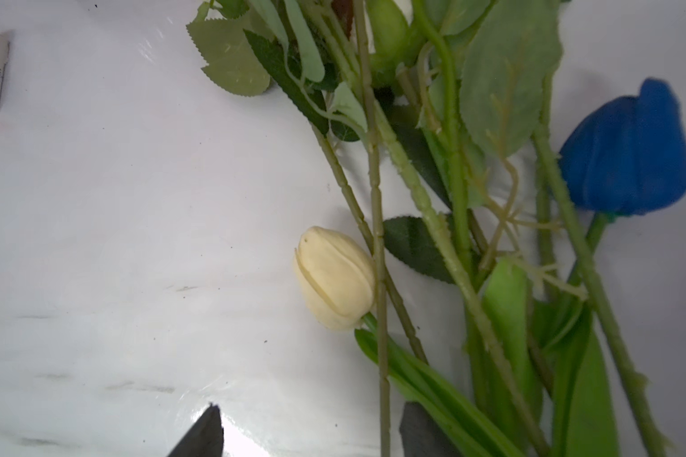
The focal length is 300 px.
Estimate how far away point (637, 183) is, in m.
0.10
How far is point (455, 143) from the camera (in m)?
0.12
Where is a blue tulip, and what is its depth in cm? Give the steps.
Pixel: (626, 166)
Edge pixels: (609, 102), (643, 213)
Size in pixels = sqrt((643 - 609)^2 + (213 - 102)^2) = 116 px
Real size: about 3.9 cm
Depth = focal length * real size / size in pixels = 300 * 3.9 / 116 = 10.1 cm
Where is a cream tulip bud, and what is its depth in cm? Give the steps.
Pixel: (333, 267)
Edge pixels: (301, 288), (372, 264)
Size in pixels = sqrt((372 - 301)^2 + (288 - 264)^2) = 75 px
Real size: about 3.2 cm
Depth = focal length * real size / size in pixels = 300 * 3.2 / 75 = 12.8 cm
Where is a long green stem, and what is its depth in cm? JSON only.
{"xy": [653, 441], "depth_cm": 10.2}
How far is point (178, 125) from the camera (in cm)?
19.4
